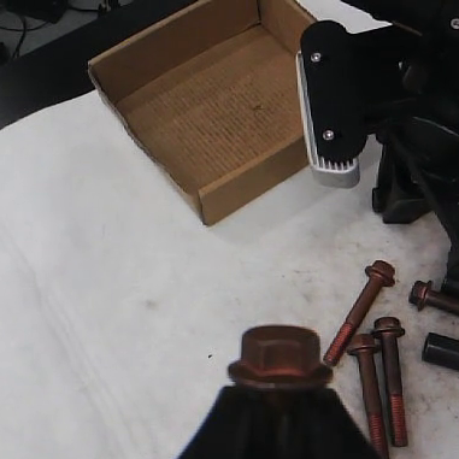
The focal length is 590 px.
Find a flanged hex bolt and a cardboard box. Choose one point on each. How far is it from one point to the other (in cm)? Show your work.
Flanged hex bolt: at (280, 358), depth: about 11.3 cm
Cardboard box: at (206, 109), depth: about 46.4 cm
Gap across the image: about 14.7 cm
Depth gap = 46.4 - 11.3 = 35.1 cm
Straight-line distance = sqrt(gap across the image^2 + depth gap^2) = sqrt(14.7^2 + 35.1^2) = 38.1 cm
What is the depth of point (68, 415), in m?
0.354
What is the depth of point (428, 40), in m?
0.270
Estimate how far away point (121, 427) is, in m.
0.349
